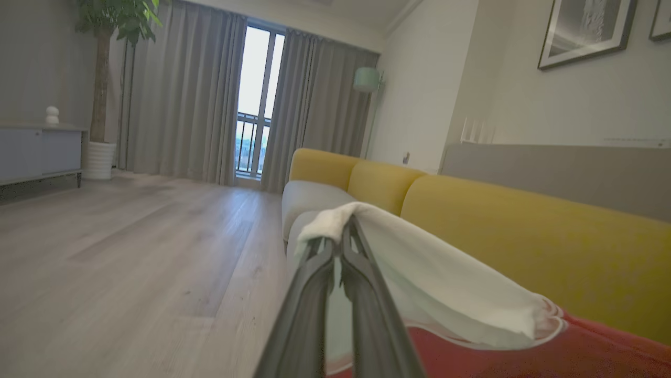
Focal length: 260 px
Query: Find the distance between the potted plant at (x=105, y=78) and the camera. [m] Use a full sentence.
Result: Looking through the camera, the potted plant at (x=105, y=78) is about 2.22m away.
Query: the depth at the spot at pixel (x=89, y=326)? [m] Tell me briefly.
Result: The depth of the spot at pixel (x=89, y=326) is 0.77m.
Query: Please tell me the depth of the spot at pixel (x=237, y=278) as seen from the camera. [m] Use a full sentence.
Result: The spot at pixel (x=237, y=278) appears at a camera distance of 1.23m.
Query: From this vantage point, how far off is the spot at pixel (x=400, y=37)? [m] Use a full sentence.
Result: By my estimate, the spot at pixel (x=400, y=37) is 2.75m from the camera.
Query: Which is further into the scene, the spot at pixel (x=396, y=111) or the spot at pixel (x=587, y=82)? Use a full sentence.
Result: Of the pair the spot at pixel (x=396, y=111) and the spot at pixel (x=587, y=82), the one farther out is the spot at pixel (x=396, y=111).
Query: the depth at the spot at pixel (x=412, y=87)? [m] Use a full sentence.
Result: The z-distance from the camera to the spot at pixel (x=412, y=87) is 2.28m.
Query: Depth of the spot at pixel (x=518, y=67) from the viewer? [m] Use a full sentence.
Result: From where the picture was taken, the spot at pixel (x=518, y=67) is about 1.53m away.
Query: Calculate the distance from the potted plant at (x=105, y=78) to the spot at pixel (x=396, y=111). [m] Use a full sentence.
Result: The real-world distance between the potted plant at (x=105, y=78) and the spot at pixel (x=396, y=111) is approximately 2.72m.
